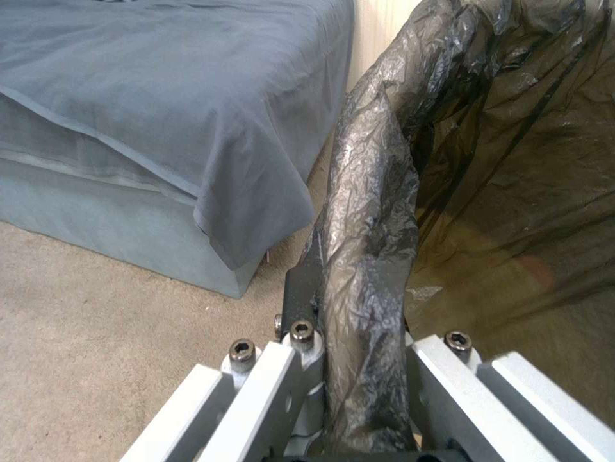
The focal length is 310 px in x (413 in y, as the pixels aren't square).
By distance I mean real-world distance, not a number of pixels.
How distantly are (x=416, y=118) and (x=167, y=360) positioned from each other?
1.584 ft

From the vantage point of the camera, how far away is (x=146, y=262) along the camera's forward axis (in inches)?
23.66

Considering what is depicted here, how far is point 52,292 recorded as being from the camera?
587mm

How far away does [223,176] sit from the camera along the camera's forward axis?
379mm

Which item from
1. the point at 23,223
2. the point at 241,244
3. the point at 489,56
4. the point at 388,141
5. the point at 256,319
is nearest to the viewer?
the point at 388,141

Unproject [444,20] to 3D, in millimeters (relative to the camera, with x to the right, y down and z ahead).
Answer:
(59, -68, 132)

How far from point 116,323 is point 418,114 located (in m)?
0.58

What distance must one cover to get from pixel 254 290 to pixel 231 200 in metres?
0.20

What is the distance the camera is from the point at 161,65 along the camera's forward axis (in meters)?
0.44

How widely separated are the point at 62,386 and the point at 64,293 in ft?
0.55

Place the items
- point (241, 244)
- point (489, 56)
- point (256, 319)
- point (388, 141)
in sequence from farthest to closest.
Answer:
point (256, 319)
point (241, 244)
point (489, 56)
point (388, 141)

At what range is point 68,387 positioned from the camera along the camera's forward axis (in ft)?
1.55

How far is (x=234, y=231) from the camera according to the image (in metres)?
0.42

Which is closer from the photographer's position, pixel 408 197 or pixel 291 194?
pixel 408 197

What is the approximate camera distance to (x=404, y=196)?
4.84 inches

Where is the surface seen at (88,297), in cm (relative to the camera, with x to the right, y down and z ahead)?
(-40.3, 8.4, 57.9)

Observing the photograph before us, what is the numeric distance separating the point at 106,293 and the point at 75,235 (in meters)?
0.15

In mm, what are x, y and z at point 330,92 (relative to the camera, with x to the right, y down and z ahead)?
(54, -234, 685)

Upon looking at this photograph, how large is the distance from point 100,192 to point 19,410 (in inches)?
10.34

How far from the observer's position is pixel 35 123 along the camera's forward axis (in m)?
0.45

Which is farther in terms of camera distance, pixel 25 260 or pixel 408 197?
pixel 25 260

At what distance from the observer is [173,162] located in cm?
39.5

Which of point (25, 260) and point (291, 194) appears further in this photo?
point (25, 260)
